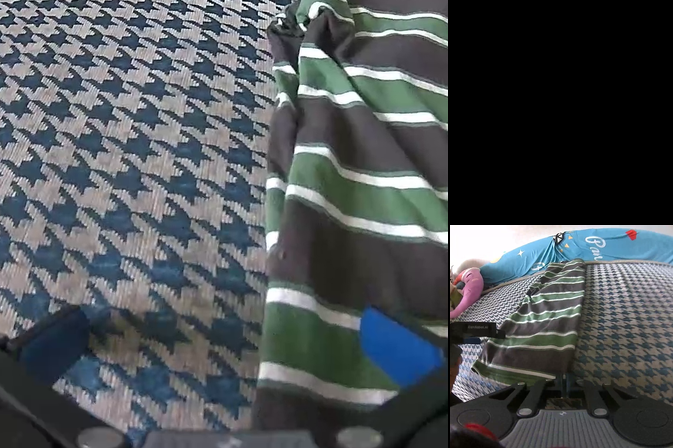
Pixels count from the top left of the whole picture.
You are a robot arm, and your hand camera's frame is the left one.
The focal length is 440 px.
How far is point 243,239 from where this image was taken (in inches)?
7.06

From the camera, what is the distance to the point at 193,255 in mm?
173

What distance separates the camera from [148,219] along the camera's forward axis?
180 mm

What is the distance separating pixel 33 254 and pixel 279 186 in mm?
107

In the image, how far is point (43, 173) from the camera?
188 millimetres

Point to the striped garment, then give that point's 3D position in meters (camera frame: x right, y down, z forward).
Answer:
[414, 167], at (0.091, -0.027, 0.197)

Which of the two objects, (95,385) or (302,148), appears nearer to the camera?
(95,385)

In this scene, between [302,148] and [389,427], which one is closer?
[389,427]

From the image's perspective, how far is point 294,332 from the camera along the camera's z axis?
14.8 centimetres

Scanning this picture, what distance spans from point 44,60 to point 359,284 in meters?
0.211

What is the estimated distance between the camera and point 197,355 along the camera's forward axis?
15.0 centimetres

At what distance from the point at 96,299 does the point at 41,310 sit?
0.022m

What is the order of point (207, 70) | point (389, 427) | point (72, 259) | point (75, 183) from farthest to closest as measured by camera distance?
point (207, 70), point (75, 183), point (72, 259), point (389, 427)

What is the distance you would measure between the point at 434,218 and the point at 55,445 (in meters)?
0.180

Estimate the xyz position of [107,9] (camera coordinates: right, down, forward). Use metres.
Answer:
(-0.080, -0.145, 0.267)

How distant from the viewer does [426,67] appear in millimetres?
237

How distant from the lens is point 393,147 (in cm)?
20.2

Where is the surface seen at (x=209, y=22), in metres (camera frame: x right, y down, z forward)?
(-0.009, -0.131, 0.265)
